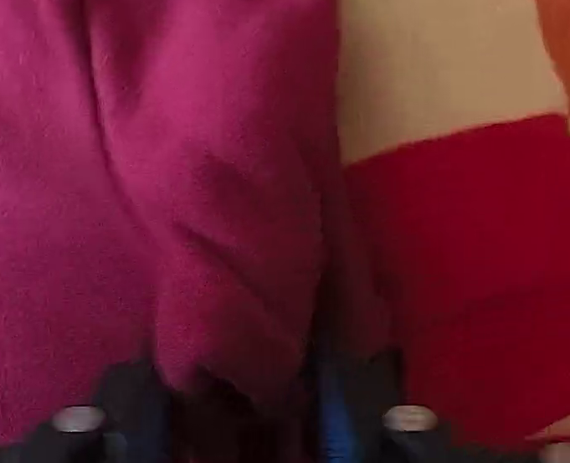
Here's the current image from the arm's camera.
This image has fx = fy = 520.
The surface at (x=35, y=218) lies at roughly 14 centimetres from the camera.
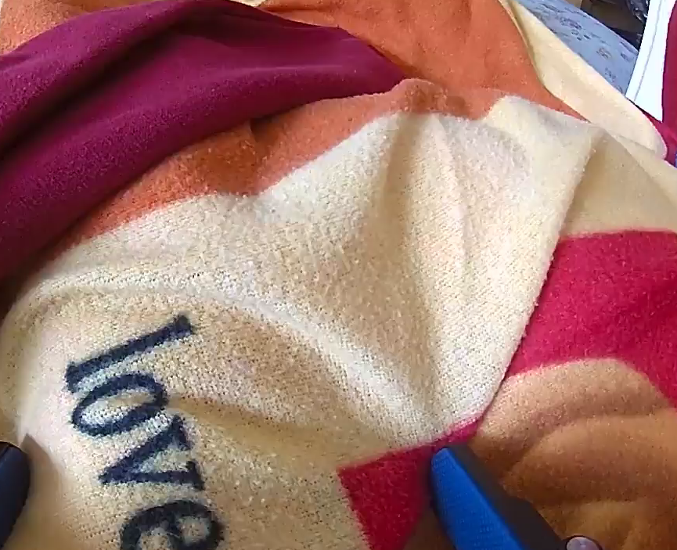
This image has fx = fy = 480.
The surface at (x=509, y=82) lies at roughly 25 centimetres from the camera.
